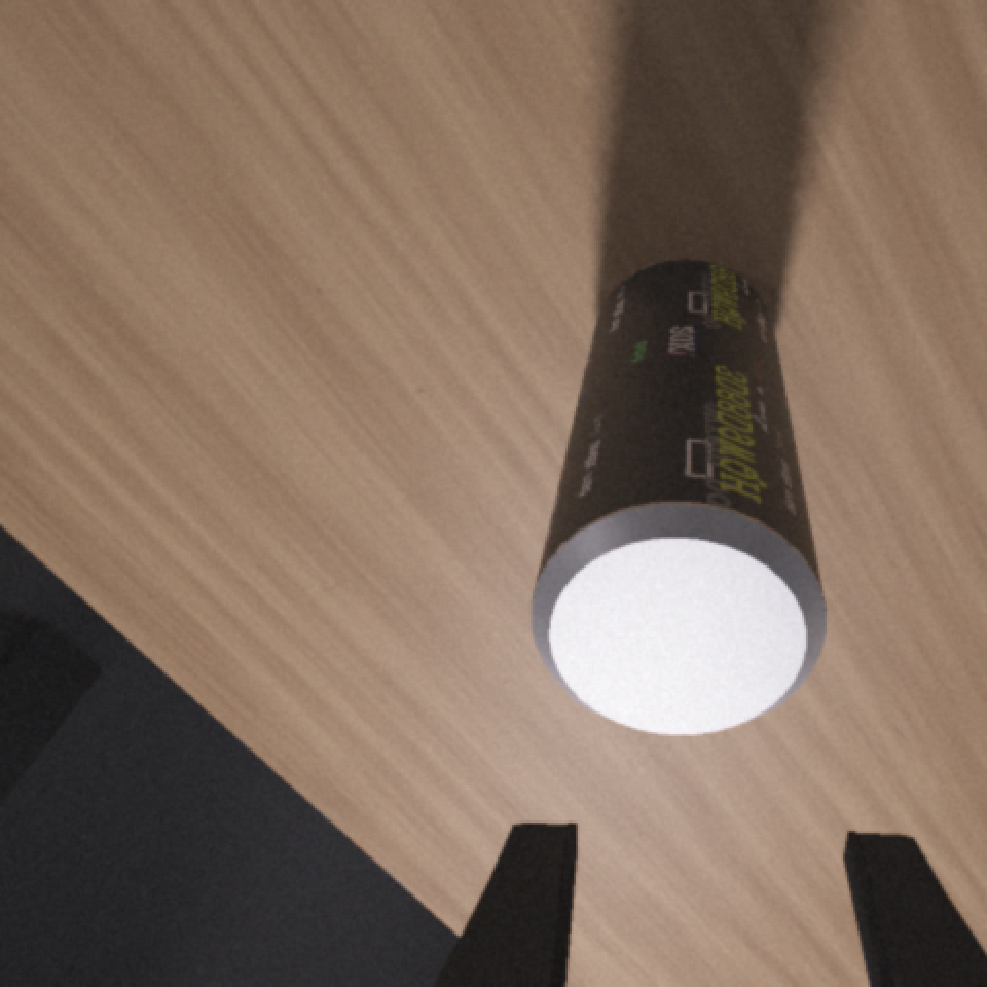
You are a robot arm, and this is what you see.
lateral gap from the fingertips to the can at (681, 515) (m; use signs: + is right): -0.003
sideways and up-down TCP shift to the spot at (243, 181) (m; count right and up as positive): -0.122, 0.044
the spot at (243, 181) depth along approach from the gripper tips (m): 0.185
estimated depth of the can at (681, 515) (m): 0.157
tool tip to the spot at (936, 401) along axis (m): 0.181
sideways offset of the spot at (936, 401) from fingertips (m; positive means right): 0.078
